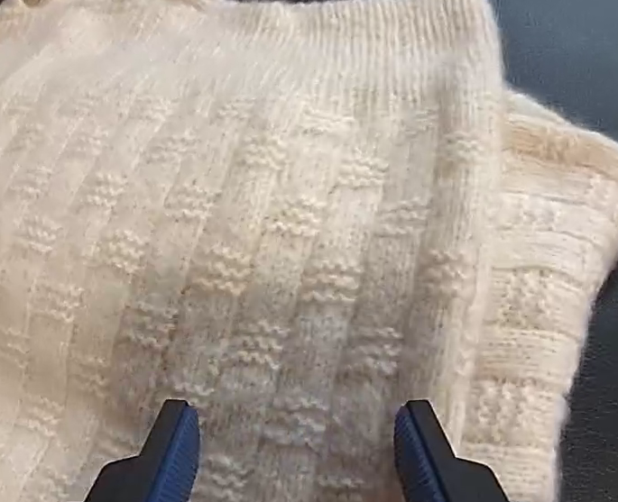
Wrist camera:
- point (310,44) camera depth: 211 mm
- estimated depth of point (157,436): 101 mm
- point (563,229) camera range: 150 mm
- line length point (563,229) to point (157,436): 122 mm
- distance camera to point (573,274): 143 mm
